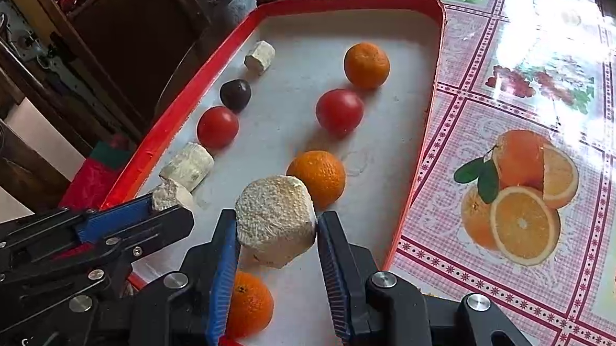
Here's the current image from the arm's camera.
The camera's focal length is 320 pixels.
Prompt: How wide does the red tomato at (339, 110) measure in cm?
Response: About 3.1 centimeters

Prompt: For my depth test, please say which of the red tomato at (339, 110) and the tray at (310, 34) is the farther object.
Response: The tray

